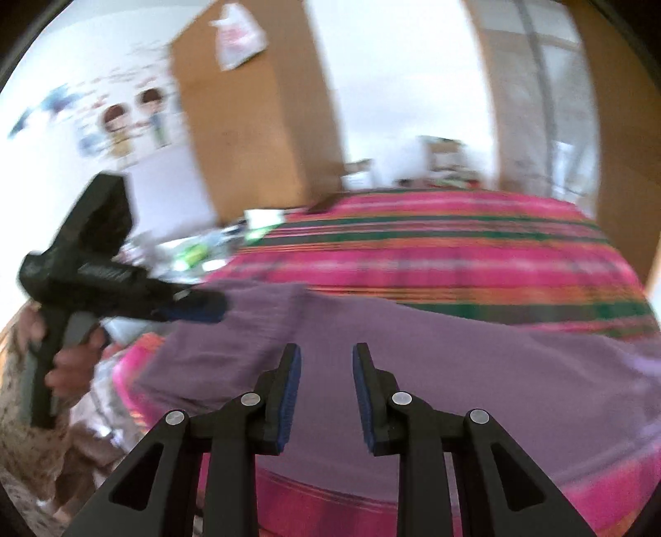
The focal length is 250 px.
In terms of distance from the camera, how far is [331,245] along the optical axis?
1.448 ft

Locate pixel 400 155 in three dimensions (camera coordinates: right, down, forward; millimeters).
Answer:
(430, -782, 1365)

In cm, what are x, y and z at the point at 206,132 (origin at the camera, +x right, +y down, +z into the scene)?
(-74.2, -91.7, 121.1)

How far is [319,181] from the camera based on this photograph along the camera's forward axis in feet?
4.270

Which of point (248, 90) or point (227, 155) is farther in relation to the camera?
point (227, 155)

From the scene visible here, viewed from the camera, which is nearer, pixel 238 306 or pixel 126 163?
pixel 238 306

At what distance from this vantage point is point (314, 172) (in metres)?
1.253

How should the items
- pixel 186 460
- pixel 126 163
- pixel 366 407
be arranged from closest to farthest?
pixel 186 460, pixel 366 407, pixel 126 163

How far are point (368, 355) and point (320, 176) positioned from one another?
4.432 feet

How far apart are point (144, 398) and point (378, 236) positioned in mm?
435

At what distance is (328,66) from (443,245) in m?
1.557

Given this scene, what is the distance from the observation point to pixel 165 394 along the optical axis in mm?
217

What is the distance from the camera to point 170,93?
1081mm

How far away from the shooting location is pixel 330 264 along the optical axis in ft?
1.271

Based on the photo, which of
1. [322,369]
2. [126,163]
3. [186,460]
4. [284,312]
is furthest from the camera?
[126,163]

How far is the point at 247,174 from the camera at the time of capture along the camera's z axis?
127.4 cm

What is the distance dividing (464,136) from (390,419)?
5.010 feet

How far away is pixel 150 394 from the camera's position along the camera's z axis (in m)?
0.231

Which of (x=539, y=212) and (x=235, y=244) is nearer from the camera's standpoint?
(x=539, y=212)

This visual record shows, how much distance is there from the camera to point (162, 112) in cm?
109.2

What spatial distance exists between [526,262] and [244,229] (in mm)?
1074

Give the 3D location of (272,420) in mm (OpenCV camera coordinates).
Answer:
(-18, 42, 69)

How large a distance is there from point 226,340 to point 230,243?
814mm
